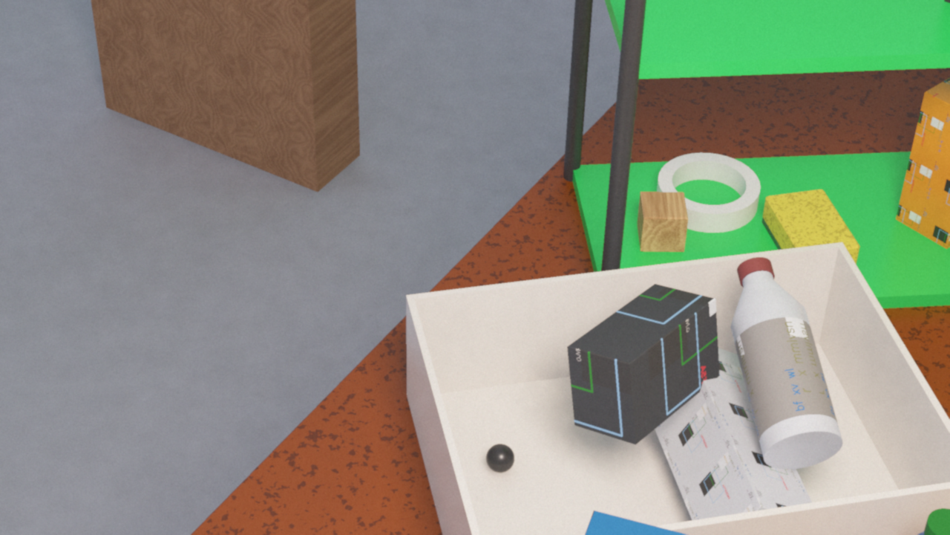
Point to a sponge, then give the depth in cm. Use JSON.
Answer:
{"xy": [806, 221], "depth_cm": 165.4}

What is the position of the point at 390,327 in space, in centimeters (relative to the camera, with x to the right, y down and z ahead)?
(-14.9, 10.4, 293.3)

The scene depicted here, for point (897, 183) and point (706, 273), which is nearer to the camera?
point (706, 273)

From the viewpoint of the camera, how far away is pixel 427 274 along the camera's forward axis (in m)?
3.046

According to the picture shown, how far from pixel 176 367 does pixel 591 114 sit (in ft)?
3.532

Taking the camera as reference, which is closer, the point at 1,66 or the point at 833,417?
the point at 833,417

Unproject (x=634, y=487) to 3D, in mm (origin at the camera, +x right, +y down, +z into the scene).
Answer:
(136, 189, 1437)

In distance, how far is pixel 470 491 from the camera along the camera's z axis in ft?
4.691

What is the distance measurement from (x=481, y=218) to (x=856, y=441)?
5.703 feet

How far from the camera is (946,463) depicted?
1.343 metres

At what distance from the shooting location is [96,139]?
334.8 centimetres

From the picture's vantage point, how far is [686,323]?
1.367 meters

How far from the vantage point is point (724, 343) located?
155.8 centimetres

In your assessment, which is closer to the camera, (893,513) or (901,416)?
(893,513)

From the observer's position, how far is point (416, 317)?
1424 millimetres

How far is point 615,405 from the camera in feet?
4.398

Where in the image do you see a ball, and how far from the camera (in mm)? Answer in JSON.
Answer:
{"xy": [500, 458], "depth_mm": 1431}

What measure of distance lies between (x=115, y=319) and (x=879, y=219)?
1609 millimetres

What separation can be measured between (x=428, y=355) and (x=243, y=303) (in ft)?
5.344
